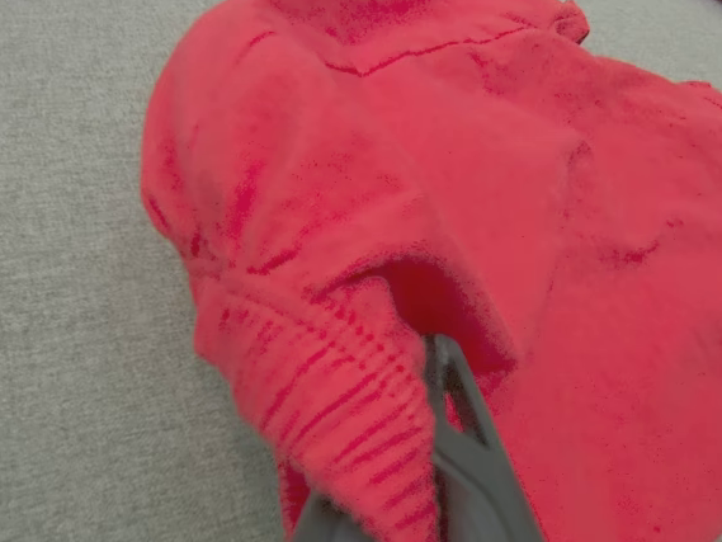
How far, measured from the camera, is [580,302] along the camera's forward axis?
0.194m

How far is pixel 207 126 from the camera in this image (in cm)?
12.3

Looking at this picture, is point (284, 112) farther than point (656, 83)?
No

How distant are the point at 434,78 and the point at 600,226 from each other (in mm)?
79

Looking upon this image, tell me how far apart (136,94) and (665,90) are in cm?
21.9

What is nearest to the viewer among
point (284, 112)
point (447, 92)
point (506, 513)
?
point (506, 513)

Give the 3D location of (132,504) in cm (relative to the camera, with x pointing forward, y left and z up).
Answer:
(13.8, 5.2, -5.3)

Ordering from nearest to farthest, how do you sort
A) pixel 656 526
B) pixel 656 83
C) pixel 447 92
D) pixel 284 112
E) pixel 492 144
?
pixel 284 112 → pixel 656 526 → pixel 492 144 → pixel 447 92 → pixel 656 83

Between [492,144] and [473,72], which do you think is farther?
[473,72]

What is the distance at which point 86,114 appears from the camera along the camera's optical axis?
21.9 centimetres

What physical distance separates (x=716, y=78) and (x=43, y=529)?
0.388 meters

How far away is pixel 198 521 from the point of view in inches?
5.47

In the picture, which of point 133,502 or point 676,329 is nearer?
point 133,502

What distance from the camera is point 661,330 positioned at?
194mm

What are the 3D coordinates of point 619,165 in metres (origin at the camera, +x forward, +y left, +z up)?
(0.239, -0.101, 0.041)

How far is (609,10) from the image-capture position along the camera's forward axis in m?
0.397

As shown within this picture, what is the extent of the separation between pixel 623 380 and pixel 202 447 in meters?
0.122

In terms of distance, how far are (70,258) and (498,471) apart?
14.5 cm

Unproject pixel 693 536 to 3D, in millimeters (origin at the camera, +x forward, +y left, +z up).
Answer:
(158, -91, -72)

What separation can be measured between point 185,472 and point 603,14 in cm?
37.6

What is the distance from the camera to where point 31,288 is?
0.549 feet

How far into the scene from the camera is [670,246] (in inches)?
8.68

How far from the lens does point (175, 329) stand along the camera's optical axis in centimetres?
16.7
